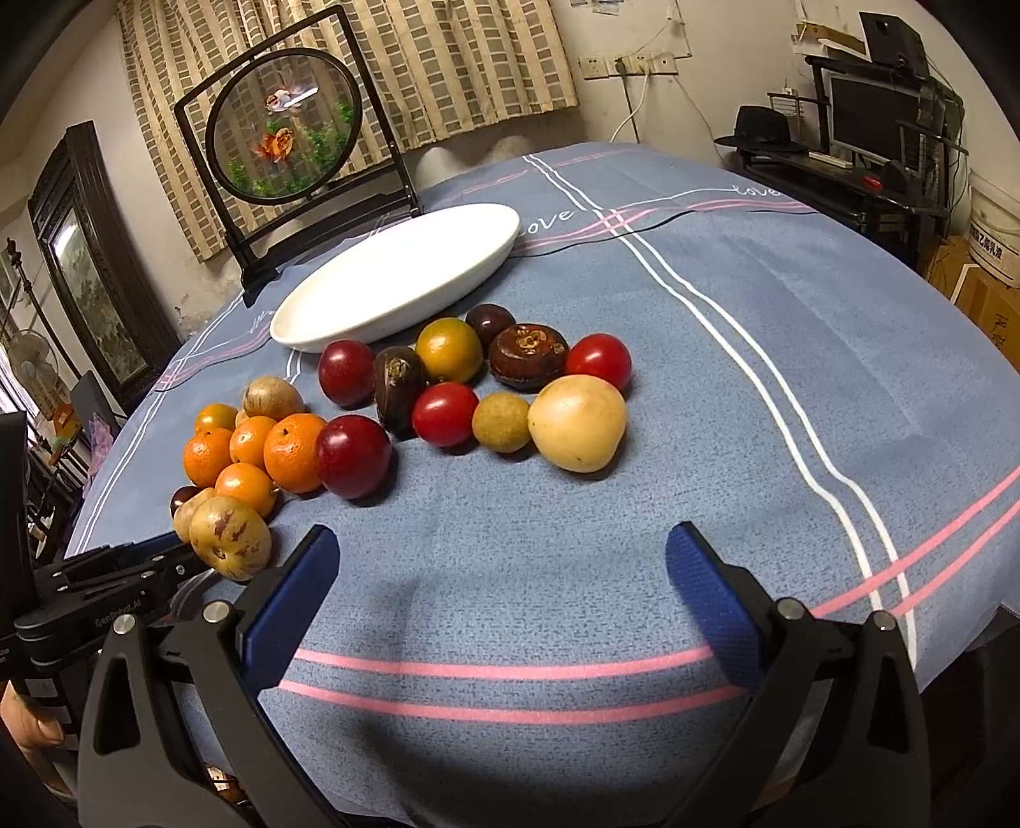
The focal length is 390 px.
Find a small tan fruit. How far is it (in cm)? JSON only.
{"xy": [274, 398], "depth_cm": 21.7}
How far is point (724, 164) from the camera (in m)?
1.041
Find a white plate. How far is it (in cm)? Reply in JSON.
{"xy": [408, 271], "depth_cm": 37.0}
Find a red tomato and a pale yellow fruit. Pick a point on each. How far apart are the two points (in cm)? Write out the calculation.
Red tomato: at (600, 355), depth: about 16.6 cm
Pale yellow fruit: at (579, 415), depth: about 14.0 cm
Difference across the image: about 3.0 cm
Depth difference = 16.6 - 14.0 = 2.6 cm
Total distance = sqrt(difference across the image^2 + depth difference^2) = sqrt(3.0^2 + 2.6^2) = 4.0 cm
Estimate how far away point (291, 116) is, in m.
0.438
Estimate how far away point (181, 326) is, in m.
1.272
